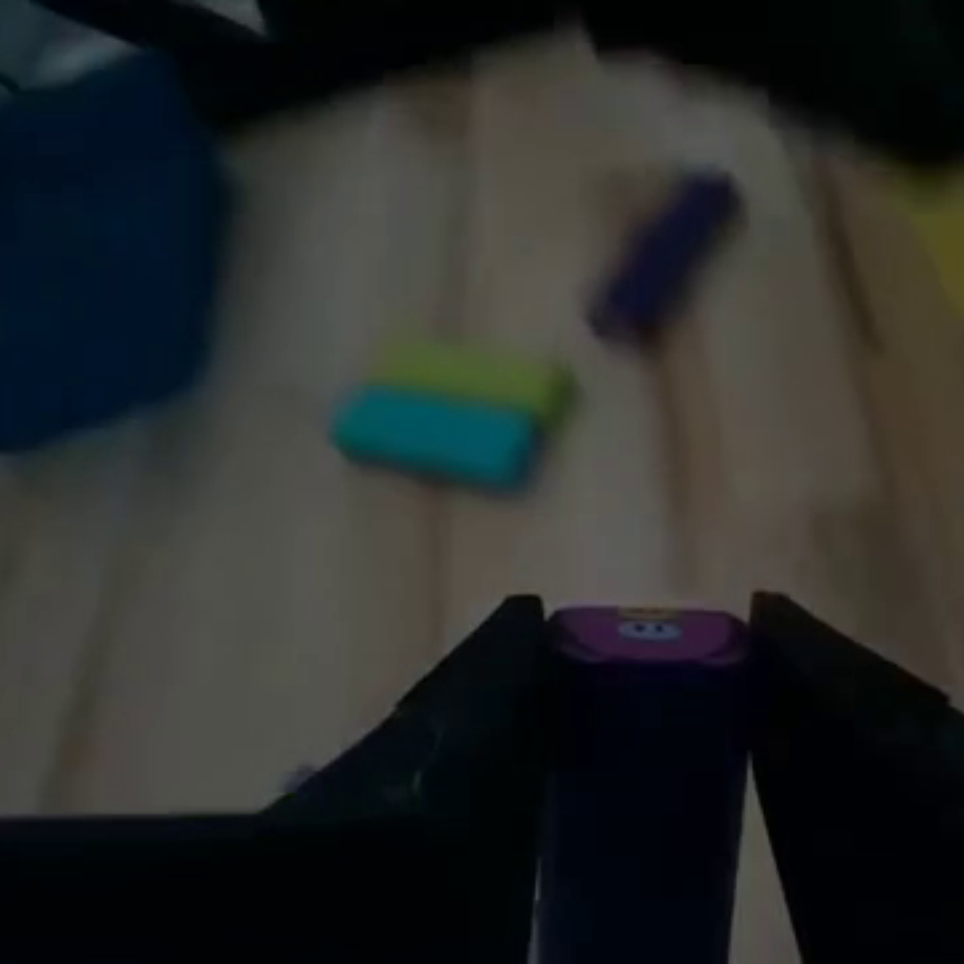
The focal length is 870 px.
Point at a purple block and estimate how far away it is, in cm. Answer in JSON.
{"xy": [676, 239], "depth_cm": 30.9}
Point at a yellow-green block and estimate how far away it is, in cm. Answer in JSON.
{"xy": [461, 373], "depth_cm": 30.2}
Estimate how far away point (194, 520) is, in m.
0.323
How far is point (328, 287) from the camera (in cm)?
37.7
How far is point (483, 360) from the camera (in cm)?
30.2
